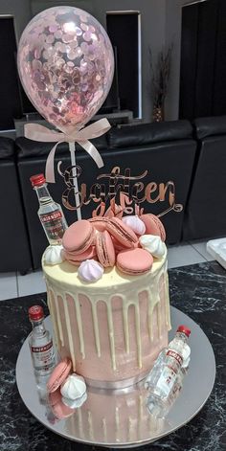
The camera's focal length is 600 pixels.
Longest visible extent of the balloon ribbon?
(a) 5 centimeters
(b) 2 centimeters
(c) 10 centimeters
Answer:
c
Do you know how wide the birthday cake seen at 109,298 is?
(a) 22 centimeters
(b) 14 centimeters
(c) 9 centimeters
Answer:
b
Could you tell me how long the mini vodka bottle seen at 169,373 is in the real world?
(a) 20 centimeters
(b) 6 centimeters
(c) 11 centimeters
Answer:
c
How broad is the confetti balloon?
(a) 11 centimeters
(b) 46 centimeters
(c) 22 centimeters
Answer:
a
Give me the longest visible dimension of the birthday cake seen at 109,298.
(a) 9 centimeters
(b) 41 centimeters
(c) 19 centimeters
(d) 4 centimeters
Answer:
c
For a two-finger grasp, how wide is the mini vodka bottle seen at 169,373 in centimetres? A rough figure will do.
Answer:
4 centimeters
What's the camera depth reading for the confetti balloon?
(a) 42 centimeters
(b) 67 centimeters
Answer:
b
